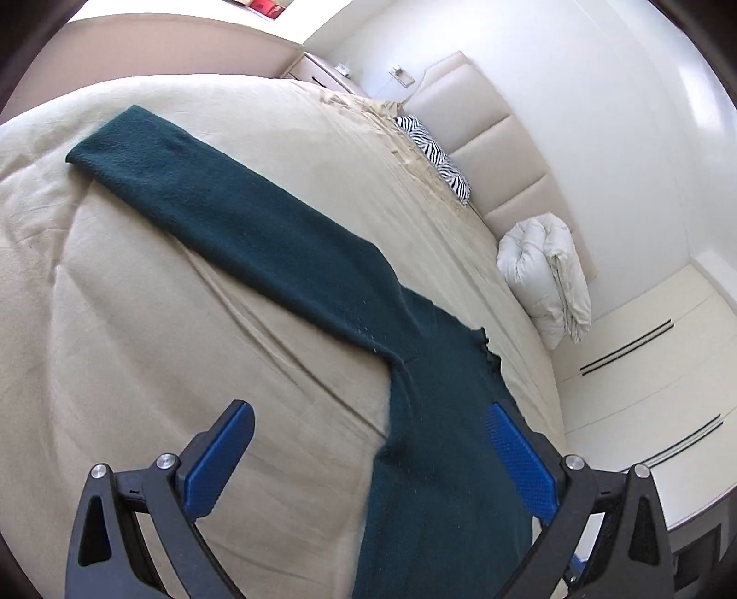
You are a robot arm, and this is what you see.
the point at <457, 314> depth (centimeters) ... 52.5
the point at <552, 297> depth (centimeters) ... 125.6
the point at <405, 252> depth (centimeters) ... 46.4
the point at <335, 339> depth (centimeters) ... 24.9
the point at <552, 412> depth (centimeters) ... 96.4
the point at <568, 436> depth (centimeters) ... 164.9
